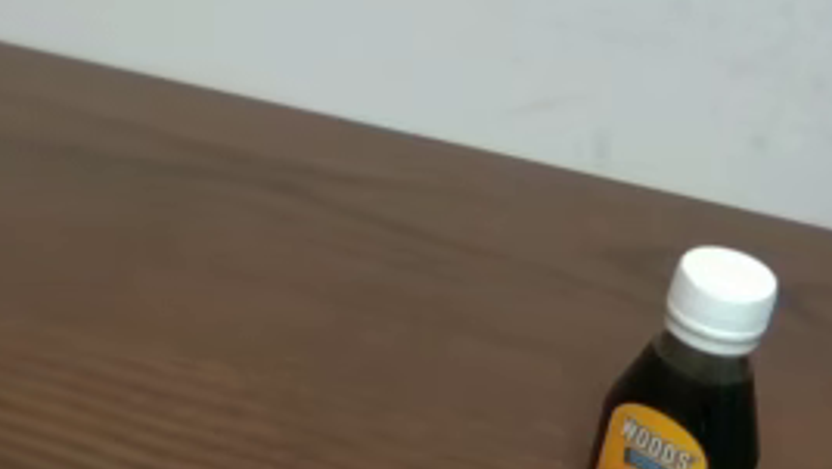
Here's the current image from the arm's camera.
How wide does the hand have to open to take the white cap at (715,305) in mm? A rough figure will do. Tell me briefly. My estimate is 30 mm.
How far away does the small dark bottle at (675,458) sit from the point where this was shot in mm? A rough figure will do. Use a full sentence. The camera is 314 mm from the small dark bottle at (675,458).
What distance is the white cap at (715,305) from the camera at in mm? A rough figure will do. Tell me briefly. 290 mm from the camera.
